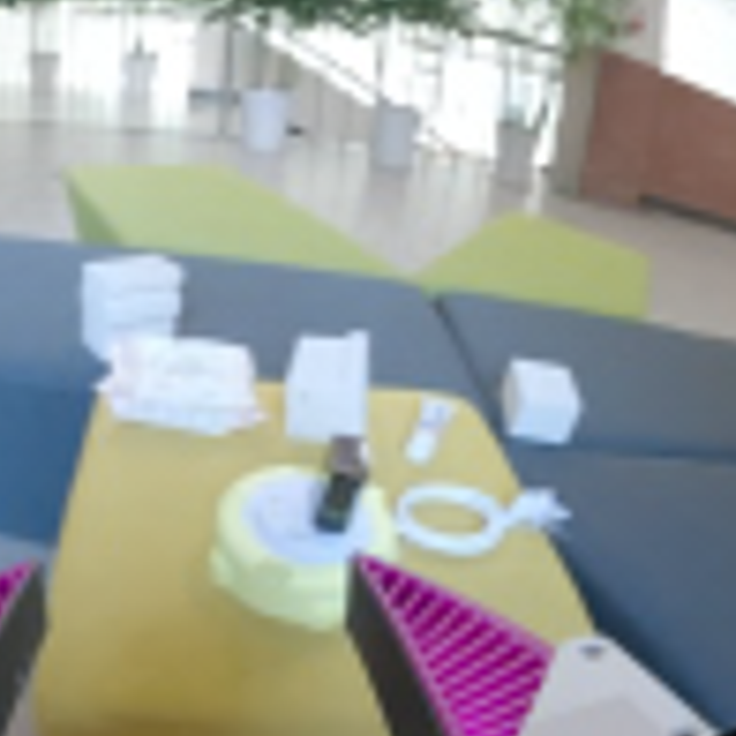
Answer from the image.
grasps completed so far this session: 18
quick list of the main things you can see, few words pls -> table, white boxes, soft packet, round container, coiled cable, seats, potted plants
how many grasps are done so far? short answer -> 18 grasps
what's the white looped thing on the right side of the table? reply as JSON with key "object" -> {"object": "coiled white cable"}
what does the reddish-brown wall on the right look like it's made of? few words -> brick, by the look of it
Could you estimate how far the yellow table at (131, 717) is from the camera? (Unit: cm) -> 34.6
